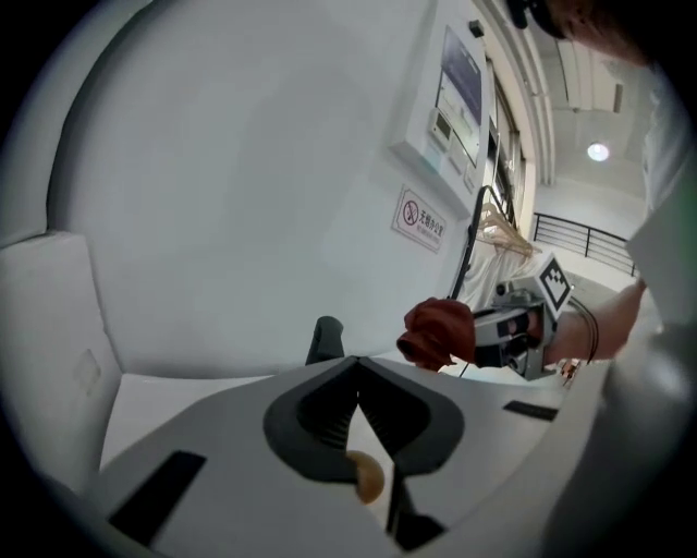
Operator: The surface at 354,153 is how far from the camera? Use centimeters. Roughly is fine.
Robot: 26
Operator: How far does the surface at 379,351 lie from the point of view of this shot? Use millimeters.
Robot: 470
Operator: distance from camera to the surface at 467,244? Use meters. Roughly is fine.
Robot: 0.56
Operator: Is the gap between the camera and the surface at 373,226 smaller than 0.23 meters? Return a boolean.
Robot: false
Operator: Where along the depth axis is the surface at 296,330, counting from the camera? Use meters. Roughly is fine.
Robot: 0.31
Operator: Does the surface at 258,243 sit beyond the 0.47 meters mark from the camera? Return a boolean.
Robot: false
